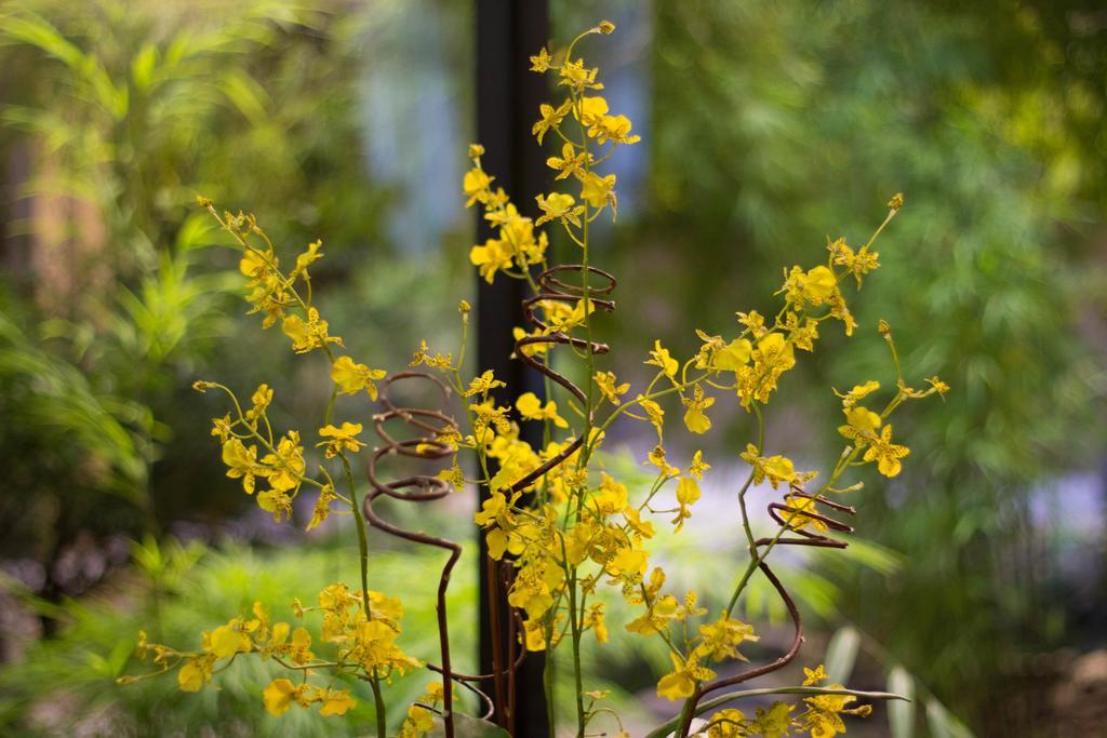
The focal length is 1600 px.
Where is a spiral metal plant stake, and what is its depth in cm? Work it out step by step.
Pixel: (543, 367)
Edge pixels: (509, 712), (575, 265)
Apparent size = √((575 - 509)² + (712 - 265)²) = 452 px
Real size ≈ 24.0 cm
Distance = focal length · real size / apparent size = 1600 · 24.0 / 452 = 85.0 cm
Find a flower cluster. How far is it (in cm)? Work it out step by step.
Pixel: (297, 647)
Edge pixels: (121, 681), (396, 639)
Apparent size = √((396 - 121)² + (681 - 639)²) = 278 px
Real size ≈ 13.7 cm
Distance = focal length · real size / apparent size = 1600 · 13.7 / 278 = 78.8 cm
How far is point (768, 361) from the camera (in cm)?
76.3
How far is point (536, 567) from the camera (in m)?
0.776
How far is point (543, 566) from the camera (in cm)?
77.3
